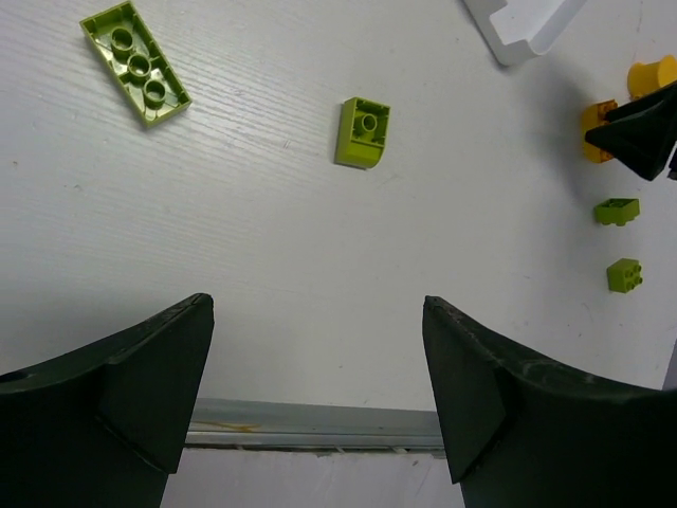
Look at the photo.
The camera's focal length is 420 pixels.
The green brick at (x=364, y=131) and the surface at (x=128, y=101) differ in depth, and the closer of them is the surface at (x=128, y=101).
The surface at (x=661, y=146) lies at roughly 36.1 centimeters from the camera.
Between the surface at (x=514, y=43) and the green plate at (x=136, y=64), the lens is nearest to the green plate at (x=136, y=64).
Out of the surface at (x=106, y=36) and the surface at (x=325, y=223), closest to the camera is the surface at (x=106, y=36).
